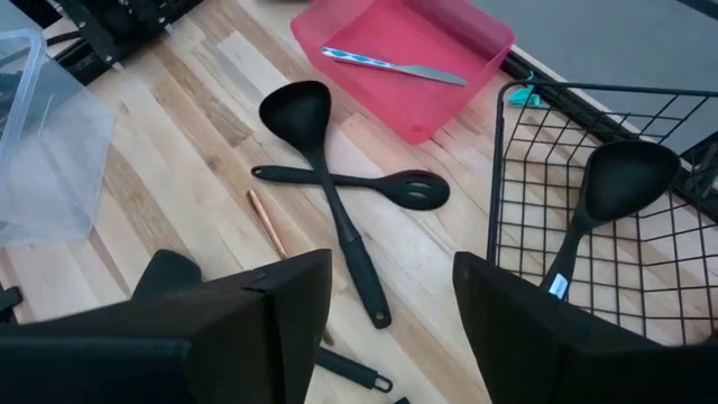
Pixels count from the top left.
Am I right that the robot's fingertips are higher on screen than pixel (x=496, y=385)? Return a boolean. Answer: True.
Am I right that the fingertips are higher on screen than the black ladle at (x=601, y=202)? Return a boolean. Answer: False.
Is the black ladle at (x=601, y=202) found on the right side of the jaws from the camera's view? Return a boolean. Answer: true
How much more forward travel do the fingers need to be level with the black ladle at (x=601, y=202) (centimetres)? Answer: In the gripper's forward direction, the gap from the tips to the black ladle at (x=601, y=202) measures 28.1 cm.
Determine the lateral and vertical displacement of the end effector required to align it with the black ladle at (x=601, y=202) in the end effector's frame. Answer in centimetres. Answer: The alignment correction needed for the black ladle at (x=601, y=202) in the gripper frame is 25.7 cm to the right and 8.4 cm down.
